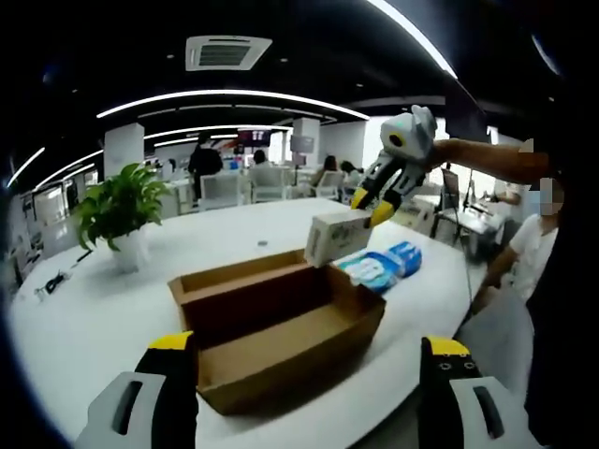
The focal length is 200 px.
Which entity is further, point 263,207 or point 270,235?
point 263,207

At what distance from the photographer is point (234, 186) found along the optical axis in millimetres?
2009

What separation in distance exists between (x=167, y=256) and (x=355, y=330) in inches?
24.64

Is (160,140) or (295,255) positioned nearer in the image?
(295,255)

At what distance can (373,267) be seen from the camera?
490 millimetres

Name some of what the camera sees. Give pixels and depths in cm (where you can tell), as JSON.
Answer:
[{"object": "table", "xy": [85, 318]}, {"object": "long white carton", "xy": [340, 237], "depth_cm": 24.8}, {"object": "soft blue tissue pack", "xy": [382, 264], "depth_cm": 50.5}, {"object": "open brown shoe box", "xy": [272, 348], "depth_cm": 29.8}, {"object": "potted plant", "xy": [113, 208]}]

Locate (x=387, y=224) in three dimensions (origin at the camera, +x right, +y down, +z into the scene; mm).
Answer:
(399, -112, 958)

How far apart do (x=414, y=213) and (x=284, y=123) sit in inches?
191.95

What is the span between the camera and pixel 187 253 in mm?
582

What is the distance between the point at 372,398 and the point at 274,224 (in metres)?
0.764

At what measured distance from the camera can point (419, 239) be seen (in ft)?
2.603

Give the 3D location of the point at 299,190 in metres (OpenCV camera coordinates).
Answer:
(-0.186, -0.952, 3.305)

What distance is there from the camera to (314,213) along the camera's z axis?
103.8 centimetres

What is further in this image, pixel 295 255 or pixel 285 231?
pixel 285 231

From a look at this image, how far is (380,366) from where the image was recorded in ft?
0.883

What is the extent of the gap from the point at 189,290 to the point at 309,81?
438.1 cm

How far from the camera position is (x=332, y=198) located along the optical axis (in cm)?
326.6

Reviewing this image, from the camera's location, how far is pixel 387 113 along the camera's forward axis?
160.01 inches
